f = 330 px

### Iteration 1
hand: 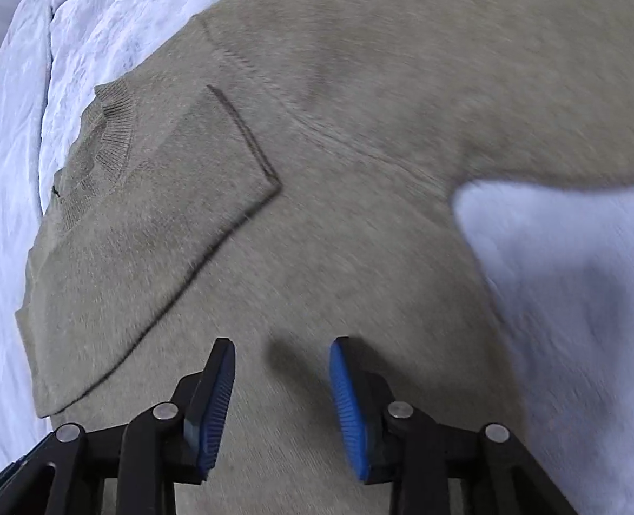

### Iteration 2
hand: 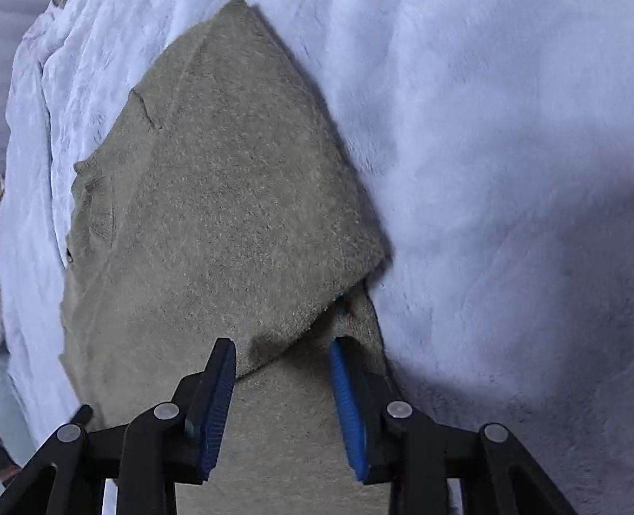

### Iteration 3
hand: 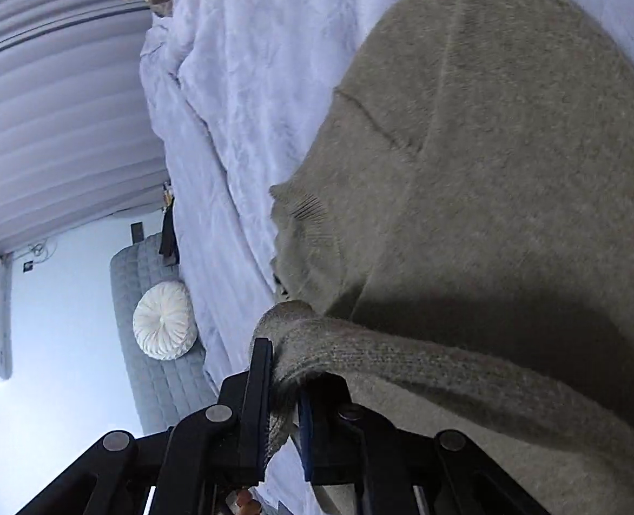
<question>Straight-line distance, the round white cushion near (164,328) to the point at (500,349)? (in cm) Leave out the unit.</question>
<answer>145.1</answer>
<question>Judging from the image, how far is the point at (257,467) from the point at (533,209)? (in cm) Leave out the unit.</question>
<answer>9.6</answer>
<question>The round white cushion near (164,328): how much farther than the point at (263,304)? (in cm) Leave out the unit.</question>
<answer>85.7</answer>
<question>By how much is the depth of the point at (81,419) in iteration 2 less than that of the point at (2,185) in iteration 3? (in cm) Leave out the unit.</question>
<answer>93.9</answer>
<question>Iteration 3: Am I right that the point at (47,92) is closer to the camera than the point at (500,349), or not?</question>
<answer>no</answer>
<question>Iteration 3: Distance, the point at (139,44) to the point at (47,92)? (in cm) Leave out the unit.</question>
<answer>52.4</answer>
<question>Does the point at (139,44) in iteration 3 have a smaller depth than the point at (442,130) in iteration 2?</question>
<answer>no</answer>
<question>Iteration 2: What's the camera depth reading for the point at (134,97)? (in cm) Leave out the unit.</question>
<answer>20.7</answer>
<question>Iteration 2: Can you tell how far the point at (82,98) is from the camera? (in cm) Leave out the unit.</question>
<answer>27.2</answer>
